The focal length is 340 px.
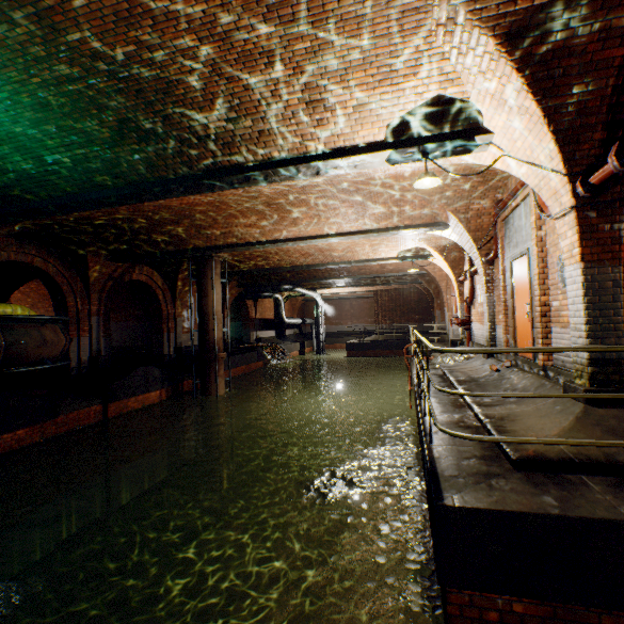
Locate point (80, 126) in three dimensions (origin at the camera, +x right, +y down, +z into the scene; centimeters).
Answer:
(-349, -280, 528)

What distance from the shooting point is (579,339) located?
4.58 meters

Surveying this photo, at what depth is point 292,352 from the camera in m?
29.7

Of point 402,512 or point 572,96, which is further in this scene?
point 402,512

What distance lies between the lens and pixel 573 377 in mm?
4803

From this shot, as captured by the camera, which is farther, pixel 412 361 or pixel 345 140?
pixel 412 361

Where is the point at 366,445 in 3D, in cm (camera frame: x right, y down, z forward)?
(303, 738, 1868)

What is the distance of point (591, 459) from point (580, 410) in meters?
1.10

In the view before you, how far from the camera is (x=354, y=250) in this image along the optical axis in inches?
571

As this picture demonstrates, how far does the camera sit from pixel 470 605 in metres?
2.85

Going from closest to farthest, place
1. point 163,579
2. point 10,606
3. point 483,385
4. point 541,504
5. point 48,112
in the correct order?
point 541,504
point 48,112
point 483,385
point 10,606
point 163,579

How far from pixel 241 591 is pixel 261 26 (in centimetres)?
1172

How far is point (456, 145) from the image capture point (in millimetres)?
5343

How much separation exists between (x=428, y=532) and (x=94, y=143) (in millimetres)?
7667

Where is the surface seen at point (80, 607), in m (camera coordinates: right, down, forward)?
(-5.59, 7.15, 8.23)

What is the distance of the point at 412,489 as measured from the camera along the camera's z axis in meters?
12.1

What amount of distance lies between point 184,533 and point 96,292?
9265 millimetres

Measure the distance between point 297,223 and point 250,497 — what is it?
10931 mm

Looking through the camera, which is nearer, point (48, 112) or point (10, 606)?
point (48, 112)

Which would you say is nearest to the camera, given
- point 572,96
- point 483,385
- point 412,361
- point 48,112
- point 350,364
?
point 572,96

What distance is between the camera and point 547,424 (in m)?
4.31

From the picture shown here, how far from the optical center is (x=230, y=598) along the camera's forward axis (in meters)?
8.68

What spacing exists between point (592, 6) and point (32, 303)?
25631mm
